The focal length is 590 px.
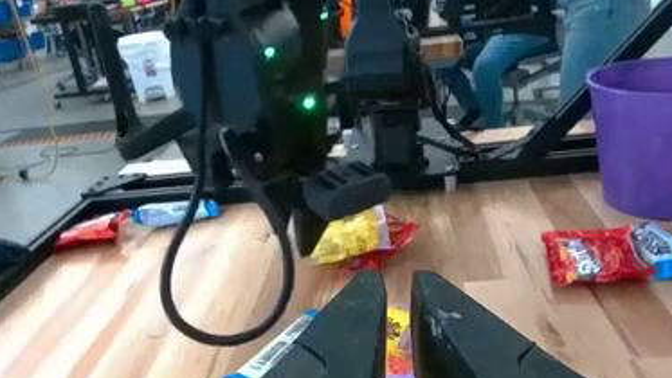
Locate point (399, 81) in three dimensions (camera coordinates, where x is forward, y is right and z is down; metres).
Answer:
(0.585, 0.063, -0.107)

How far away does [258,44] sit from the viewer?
1.058 ft

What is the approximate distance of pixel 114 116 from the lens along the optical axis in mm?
4872

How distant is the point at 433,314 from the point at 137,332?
0.414 m

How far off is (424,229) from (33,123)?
5490mm

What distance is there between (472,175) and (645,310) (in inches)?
10.73

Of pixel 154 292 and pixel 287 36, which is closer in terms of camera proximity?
pixel 287 36

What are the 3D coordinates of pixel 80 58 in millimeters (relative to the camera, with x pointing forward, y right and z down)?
(5609, -2434, -1243)

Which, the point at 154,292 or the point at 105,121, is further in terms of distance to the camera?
the point at 105,121

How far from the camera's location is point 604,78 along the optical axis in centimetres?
54.6

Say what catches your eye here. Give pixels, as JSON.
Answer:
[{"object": "blue-and-white bar", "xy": [272, 355]}]

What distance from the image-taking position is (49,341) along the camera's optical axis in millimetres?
454

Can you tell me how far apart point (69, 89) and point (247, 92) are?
6.064 meters

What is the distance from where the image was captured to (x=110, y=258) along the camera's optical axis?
0.580m

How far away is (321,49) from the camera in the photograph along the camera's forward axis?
0.388 meters

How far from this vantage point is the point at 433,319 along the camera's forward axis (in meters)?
0.082

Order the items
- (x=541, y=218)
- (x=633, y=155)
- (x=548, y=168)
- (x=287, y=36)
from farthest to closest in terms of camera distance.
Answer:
(x=548, y=168) > (x=541, y=218) > (x=633, y=155) > (x=287, y=36)

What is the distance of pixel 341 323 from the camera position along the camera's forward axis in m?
0.079
